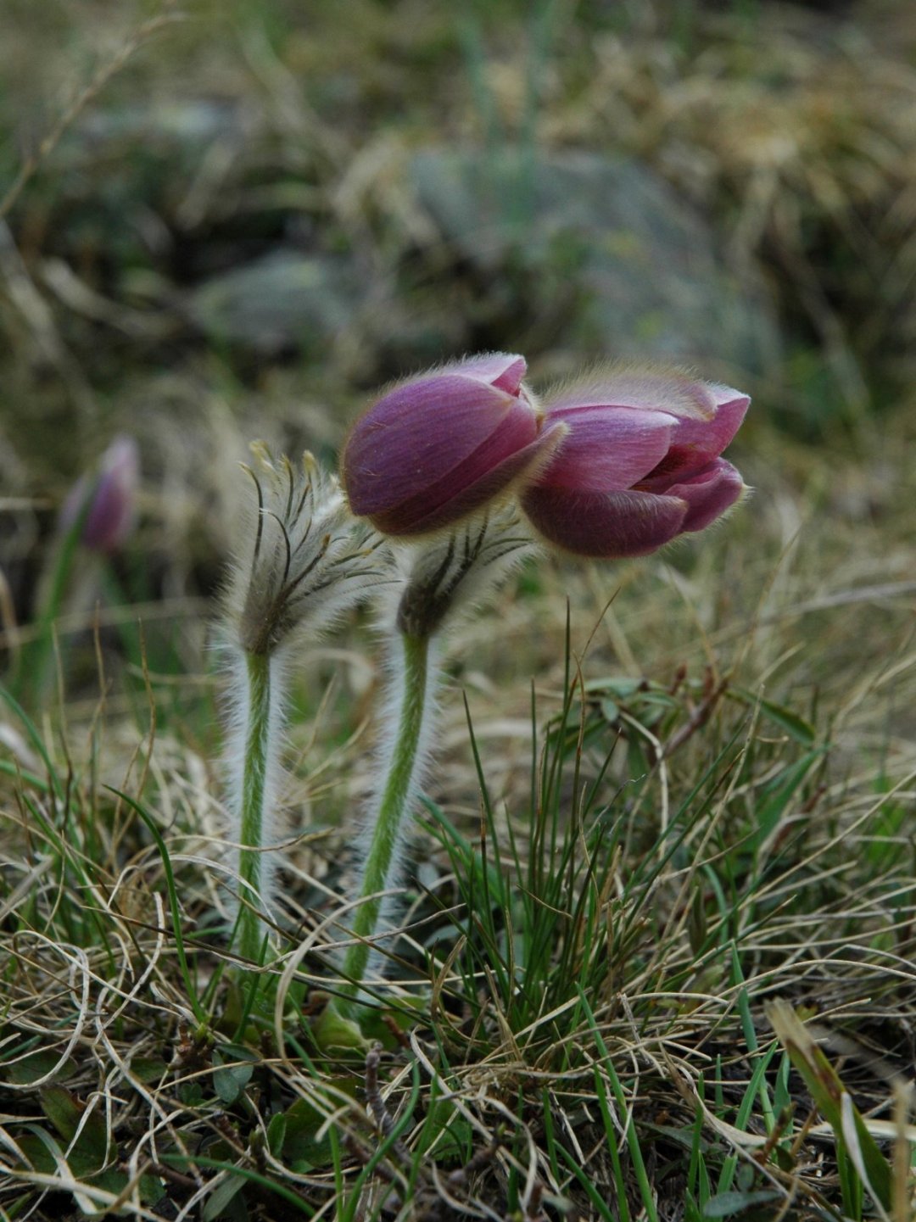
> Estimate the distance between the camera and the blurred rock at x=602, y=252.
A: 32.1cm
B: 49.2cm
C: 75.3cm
C
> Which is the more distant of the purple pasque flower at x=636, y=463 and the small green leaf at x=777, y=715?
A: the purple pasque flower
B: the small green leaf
B
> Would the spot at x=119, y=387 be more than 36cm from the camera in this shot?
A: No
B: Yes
B
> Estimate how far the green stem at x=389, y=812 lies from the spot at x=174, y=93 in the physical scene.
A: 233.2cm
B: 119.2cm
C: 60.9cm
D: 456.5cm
C
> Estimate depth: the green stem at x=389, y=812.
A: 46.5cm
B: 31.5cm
B
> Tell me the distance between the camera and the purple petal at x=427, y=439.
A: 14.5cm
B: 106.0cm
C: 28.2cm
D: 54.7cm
C
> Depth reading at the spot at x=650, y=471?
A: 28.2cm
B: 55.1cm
A
